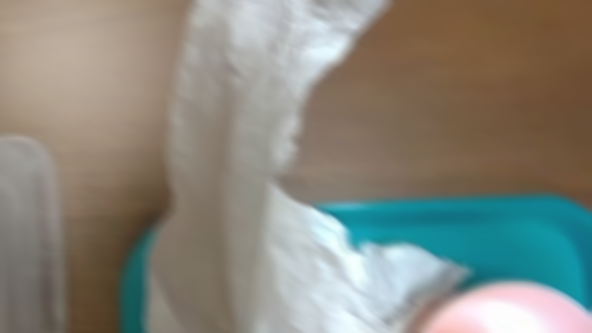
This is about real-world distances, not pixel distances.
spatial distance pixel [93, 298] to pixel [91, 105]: 12.0 cm.
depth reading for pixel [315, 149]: 32.2 cm.
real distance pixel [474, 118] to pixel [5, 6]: 31.3 cm.
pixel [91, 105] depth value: 30.5 cm.
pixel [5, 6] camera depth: 30.5 cm.
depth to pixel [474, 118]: 34.1 cm.
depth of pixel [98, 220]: 29.5 cm.
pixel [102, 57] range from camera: 31.0 cm.
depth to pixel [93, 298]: 28.8 cm.
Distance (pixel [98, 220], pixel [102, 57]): 10.4 cm.
